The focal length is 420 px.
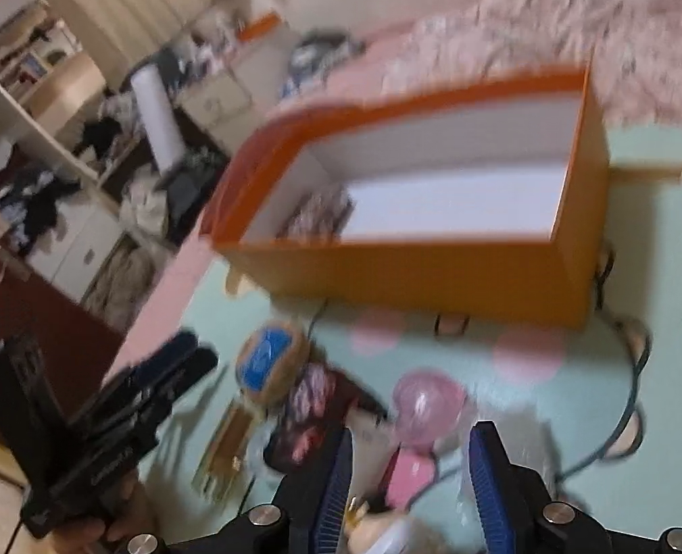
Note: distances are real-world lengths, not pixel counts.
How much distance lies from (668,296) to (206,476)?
11.03 inches

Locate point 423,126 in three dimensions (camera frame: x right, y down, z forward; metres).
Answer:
(0.055, -0.109, 0.280)

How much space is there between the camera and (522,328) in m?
0.183

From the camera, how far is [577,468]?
0.128 m

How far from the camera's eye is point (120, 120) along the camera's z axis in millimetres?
1973

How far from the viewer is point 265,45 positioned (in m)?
1.508

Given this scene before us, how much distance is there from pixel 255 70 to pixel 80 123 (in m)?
1.247

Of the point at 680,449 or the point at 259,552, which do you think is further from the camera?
the point at 680,449

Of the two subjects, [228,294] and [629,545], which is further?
[228,294]

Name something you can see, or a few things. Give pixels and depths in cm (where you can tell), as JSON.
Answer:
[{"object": "small figurine", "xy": [391, 551], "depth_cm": 10.8}, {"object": "brown plush toy", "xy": [269, 359], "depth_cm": 23.3}, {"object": "dark pouch", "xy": [309, 409], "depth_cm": 17.8}, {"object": "dark cable", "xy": [627, 409]}, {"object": "open orange box", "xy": [411, 274], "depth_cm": 20.0}, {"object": "pink ball", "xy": [428, 406], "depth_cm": 17.4}]

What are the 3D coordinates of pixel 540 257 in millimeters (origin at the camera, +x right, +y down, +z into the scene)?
(74, -9, 143)

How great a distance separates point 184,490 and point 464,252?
241 mm

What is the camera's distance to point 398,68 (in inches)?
35.58

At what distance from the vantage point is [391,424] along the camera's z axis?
183 mm

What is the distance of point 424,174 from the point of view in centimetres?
30.6

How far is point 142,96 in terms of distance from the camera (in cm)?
162.6

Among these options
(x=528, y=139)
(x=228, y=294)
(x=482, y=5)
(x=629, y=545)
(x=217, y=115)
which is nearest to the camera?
(x=629, y=545)

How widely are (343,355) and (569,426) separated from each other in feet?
0.446
